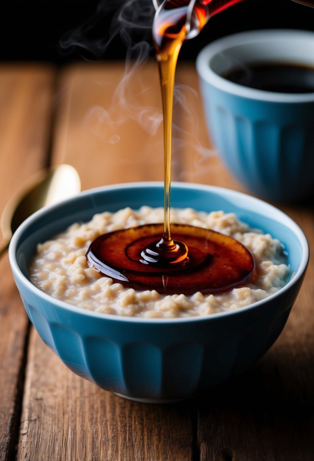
### the depth at the maple syrup swirl at (179, 276) (m)?
0.451 meters

### Depth check: which is nearer the camera, pixel (148, 241) or the blue ceramic bowl at (158, 339)?
the blue ceramic bowl at (158, 339)

### Of pixel (105, 290) and pixel (279, 82), which is a longer way from the camera?
pixel (279, 82)

### What's the depth to the oatmeal (m)?
0.431 meters

### What's the range from the camera to pixel (86, 330) (m)?
0.412 meters

### How far is the maple syrup swirl at (179, 276) away from the oatmeal at (121, 300) (m)?
0.036 meters

### What is the Euclidean distance between pixel (148, 241) and the blue ceramic bowl at (158, 339) (m)?
0.089 meters

